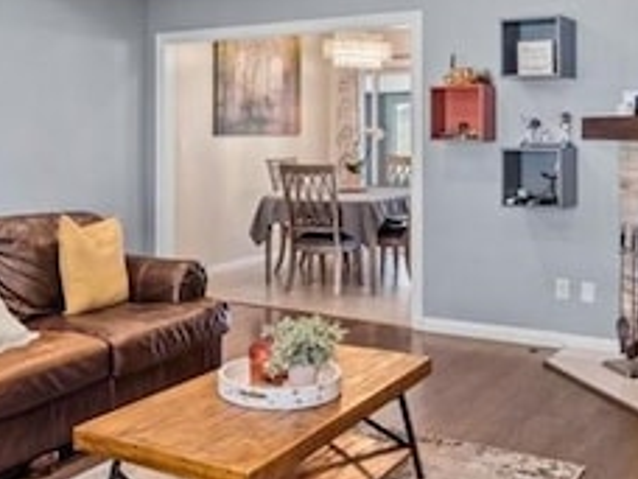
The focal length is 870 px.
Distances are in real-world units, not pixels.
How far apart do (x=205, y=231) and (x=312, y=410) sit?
17.9ft

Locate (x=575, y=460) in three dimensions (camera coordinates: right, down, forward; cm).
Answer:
(103, 88, 357)

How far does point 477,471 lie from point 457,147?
2.85 metres

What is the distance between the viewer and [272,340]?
9.47 ft

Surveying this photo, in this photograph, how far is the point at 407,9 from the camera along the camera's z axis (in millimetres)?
5932

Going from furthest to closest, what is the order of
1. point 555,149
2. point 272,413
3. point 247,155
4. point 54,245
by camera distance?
point 247,155, point 555,149, point 54,245, point 272,413

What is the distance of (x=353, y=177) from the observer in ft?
32.5

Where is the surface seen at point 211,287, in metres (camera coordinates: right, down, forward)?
(-0.93, 0.40, 7.45)

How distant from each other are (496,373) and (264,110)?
4.42 metres

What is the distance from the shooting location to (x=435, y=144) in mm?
5894

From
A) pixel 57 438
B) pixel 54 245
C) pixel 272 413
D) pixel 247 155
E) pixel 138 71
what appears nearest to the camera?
pixel 272 413

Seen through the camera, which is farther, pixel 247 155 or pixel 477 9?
pixel 247 155

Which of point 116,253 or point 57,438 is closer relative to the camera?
point 57,438

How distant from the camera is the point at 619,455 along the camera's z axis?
3.63 meters

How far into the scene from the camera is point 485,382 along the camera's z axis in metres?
4.73

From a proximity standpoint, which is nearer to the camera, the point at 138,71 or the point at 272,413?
the point at 272,413

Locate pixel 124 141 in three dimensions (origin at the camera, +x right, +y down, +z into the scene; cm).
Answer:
(-160, -81, 707)

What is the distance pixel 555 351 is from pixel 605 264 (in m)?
0.61

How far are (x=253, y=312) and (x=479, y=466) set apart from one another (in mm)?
3262

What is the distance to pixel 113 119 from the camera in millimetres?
6937

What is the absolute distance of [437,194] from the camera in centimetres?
593

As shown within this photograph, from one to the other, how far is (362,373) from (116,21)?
4729mm

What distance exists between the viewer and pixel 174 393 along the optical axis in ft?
9.48
